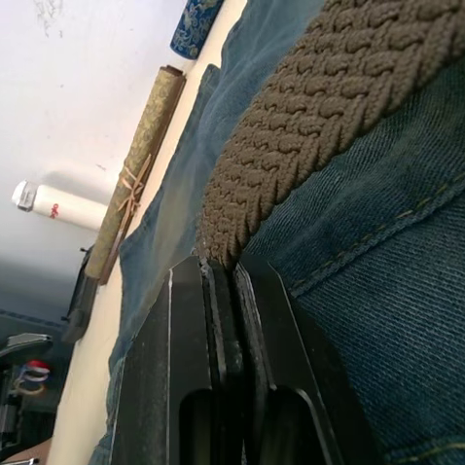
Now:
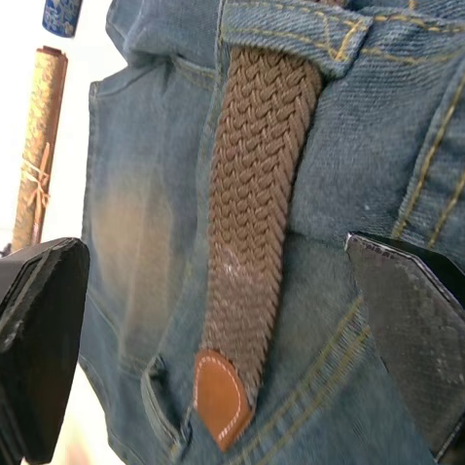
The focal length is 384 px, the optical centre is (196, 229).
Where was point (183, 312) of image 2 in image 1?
hidden
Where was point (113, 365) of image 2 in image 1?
hidden
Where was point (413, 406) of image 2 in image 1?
on the gripper
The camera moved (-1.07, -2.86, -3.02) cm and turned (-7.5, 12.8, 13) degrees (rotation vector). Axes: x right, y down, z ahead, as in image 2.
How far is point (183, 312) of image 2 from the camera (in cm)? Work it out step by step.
Same point in image 1: hidden, so can't triangulate
Depth ~ 19.0 cm
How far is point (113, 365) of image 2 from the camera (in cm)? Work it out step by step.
Same point in image 1: hidden, so can't triangulate
Depth ~ 30.6 cm
